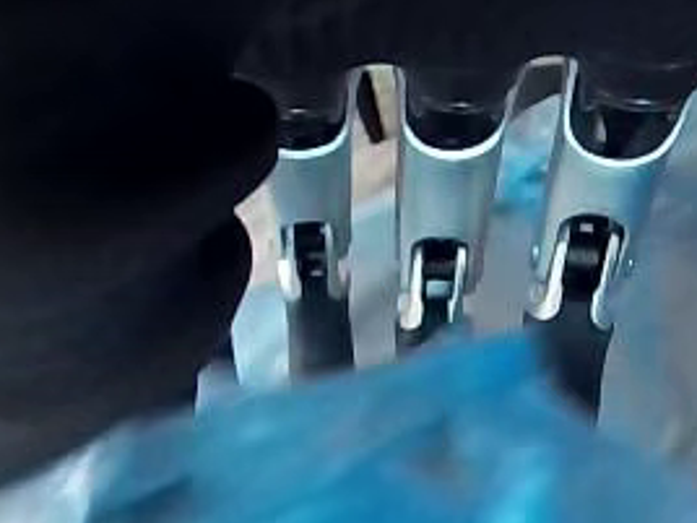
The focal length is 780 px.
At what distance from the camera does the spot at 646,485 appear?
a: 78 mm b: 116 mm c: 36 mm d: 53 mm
b
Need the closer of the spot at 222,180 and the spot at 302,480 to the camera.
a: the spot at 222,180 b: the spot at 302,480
a
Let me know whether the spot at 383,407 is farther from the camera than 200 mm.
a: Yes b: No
b
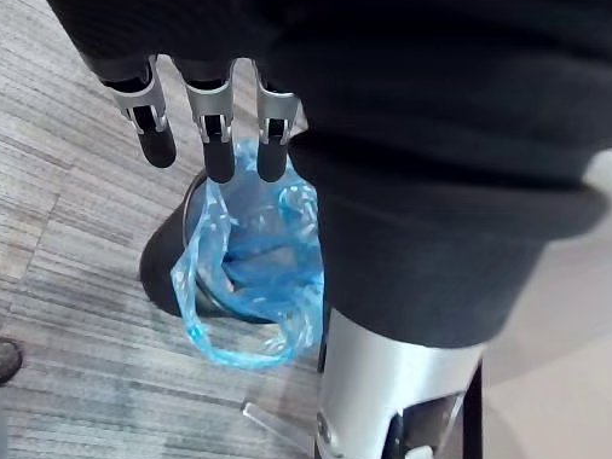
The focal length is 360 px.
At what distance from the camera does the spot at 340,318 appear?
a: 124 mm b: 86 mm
b
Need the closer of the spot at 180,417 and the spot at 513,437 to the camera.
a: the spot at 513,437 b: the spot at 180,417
b
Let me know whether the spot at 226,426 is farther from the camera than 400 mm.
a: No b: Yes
b
